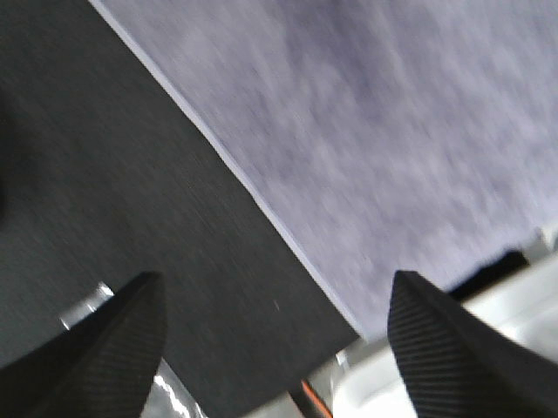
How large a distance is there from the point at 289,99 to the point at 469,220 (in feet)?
0.428

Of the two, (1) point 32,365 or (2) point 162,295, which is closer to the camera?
(1) point 32,365

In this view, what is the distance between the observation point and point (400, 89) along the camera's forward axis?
24.9 centimetres

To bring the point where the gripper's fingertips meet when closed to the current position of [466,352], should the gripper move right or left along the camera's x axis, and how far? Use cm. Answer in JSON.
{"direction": "right", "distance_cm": 3.5}

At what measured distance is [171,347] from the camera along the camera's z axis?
0.295 m

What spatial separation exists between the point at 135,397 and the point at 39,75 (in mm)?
231

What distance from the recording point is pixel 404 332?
110mm

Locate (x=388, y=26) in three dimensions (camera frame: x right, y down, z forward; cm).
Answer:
(6.2, -9.2, 24.3)

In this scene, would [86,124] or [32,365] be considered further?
[86,124]

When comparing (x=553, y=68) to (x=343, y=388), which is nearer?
(x=553, y=68)

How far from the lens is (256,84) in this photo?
25.5 cm

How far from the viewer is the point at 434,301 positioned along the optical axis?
9.8 cm

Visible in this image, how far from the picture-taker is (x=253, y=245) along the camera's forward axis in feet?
0.906

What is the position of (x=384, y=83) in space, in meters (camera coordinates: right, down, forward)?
(0.062, -0.062, 0.249)

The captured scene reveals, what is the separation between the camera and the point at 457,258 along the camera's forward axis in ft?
0.875

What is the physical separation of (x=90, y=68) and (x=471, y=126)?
22.7 cm

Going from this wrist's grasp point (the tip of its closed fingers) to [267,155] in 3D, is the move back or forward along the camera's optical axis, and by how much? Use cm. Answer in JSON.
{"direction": "forward", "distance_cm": 14.3}

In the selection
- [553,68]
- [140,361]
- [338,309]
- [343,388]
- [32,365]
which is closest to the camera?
[32,365]

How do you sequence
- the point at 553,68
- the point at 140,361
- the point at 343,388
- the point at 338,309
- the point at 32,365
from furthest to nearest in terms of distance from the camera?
the point at 343,388 > the point at 338,309 > the point at 553,68 > the point at 140,361 > the point at 32,365

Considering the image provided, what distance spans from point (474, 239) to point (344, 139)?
0.329ft

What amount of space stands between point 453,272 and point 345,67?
0.142 metres

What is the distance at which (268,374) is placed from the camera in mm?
294

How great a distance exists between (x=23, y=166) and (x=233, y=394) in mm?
205

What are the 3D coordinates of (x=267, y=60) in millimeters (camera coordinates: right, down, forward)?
(-6, -76, 252)

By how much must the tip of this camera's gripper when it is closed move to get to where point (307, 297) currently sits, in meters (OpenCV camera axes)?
(0.020, 0.038, 0.160)

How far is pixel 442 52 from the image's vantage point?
24.4cm

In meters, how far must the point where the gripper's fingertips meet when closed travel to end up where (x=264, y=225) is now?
0.153
